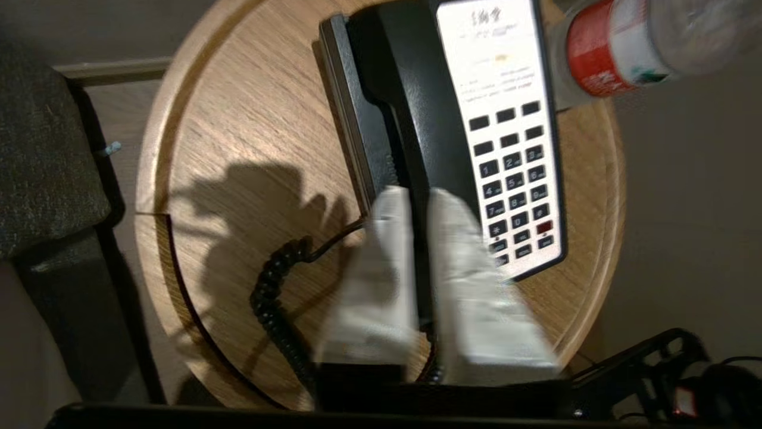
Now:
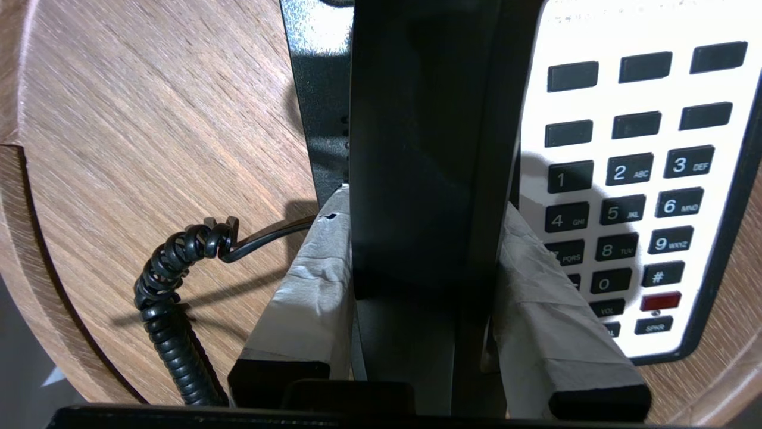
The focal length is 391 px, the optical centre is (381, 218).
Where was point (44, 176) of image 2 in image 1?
[184, 231]
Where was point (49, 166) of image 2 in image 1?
[188, 224]
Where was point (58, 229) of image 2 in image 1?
[193, 268]
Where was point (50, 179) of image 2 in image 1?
[189, 232]
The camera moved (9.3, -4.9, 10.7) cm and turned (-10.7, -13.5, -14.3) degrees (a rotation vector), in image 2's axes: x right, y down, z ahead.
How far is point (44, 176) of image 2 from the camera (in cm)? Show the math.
Same point in image 1: (184, 231)
Lens distortion: small
Corrected for the turn = (184, 231) rotated by (10.7, 13.5, 14.3) degrees = (297, 125)
Disparity in x = 297 − 44 = 253 px
Pixels from centre = 297 − 381 = -84 px
Depth = (focal length × move right − pixels from centre × move ahead) / disparity = (391 × 9.3 − (-84) × 10.7) / 253 = (3636.3 − (-898.8)) / 253 = 4535.1 / 253 = 17.9 cm
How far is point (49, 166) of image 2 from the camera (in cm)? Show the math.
Same point in image 1: (188, 224)
Lens distortion: small
Corrected for the turn = (188, 224) rotated by (10.7, 13.5, 14.3) degrees = (302, 119)
Disparity in x = 302 − 49 = 253 px
Pixels from centre = 302 − 381 = -79 px
Depth = (focal length × move right − pixels from centre × move ahead) / disparity = (391 × 9.3 − (-79) × 10.7) / 253 = (3636.3 − (-845.3)) / 253 = 4481.6 / 253 = 17.7 cm
